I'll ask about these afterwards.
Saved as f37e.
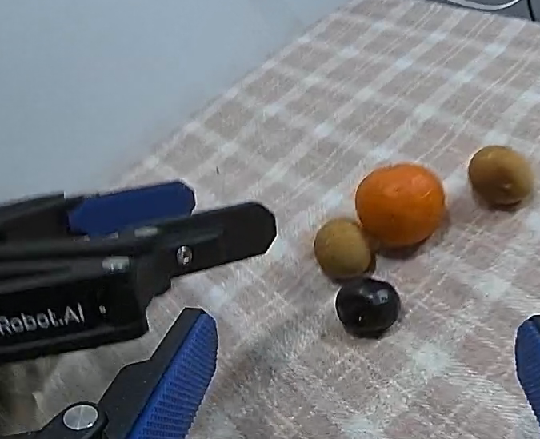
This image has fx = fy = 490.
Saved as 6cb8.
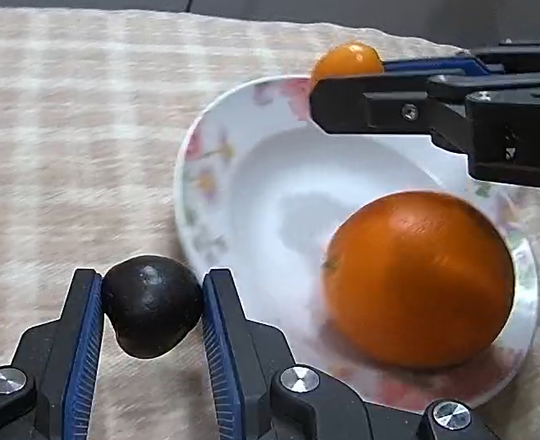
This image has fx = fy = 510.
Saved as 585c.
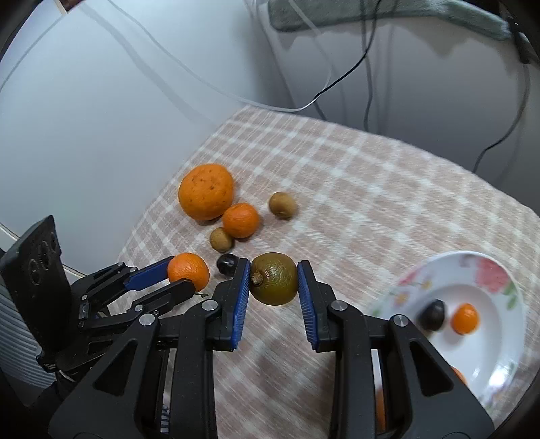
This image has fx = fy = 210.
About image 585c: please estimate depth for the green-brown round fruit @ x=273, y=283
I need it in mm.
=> The depth of the green-brown round fruit @ x=273, y=283 is 114 mm.
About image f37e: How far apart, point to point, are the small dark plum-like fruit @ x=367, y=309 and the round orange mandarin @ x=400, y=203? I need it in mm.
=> The estimated distance from the round orange mandarin @ x=400, y=203 to the small dark plum-like fruit @ x=367, y=309 is 47 mm.
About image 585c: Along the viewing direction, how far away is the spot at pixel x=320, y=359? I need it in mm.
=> The depth of the spot at pixel x=320, y=359 is 140 mm.
